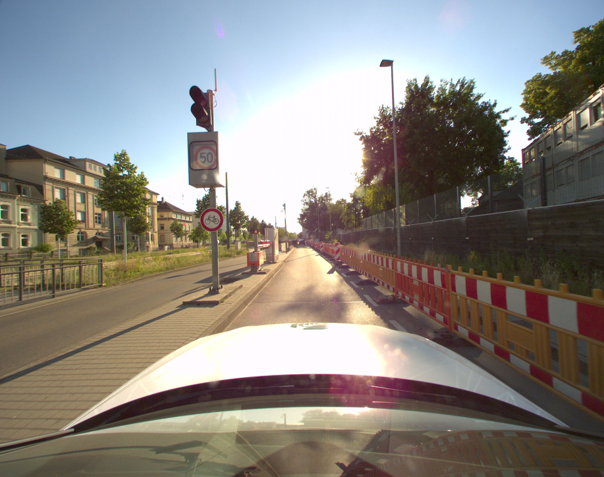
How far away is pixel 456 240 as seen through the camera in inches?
381

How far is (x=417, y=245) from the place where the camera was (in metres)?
13.1

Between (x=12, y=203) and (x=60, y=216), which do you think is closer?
(x=60, y=216)

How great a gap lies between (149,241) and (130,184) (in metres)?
57.7

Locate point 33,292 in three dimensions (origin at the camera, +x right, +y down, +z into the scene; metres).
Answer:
(-8.48, 1.70, 7.02)

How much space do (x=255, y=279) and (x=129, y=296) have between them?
3.63 meters

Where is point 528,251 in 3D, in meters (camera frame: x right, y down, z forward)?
(6.41, 0.41, 6.53)

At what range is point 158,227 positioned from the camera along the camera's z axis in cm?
7258

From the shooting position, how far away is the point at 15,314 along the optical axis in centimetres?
492

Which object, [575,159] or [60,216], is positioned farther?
[60,216]

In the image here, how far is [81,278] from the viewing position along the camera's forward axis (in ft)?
26.3

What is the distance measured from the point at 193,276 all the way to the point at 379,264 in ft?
25.5

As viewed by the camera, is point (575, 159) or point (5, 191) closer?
point (575, 159)

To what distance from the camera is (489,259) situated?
25.6ft

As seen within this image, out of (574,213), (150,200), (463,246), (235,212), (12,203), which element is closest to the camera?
(574,213)

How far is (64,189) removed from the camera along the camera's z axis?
40.4m

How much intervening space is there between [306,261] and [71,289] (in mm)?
11217

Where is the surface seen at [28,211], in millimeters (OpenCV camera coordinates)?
(-43270, -3893, 35142)

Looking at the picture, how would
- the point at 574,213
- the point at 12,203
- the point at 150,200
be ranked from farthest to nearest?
the point at 12,203 → the point at 150,200 → the point at 574,213

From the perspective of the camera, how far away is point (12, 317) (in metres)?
4.72

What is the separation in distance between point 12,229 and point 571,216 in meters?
54.7

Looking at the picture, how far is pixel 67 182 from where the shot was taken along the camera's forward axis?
133ft

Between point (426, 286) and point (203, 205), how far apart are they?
795 inches
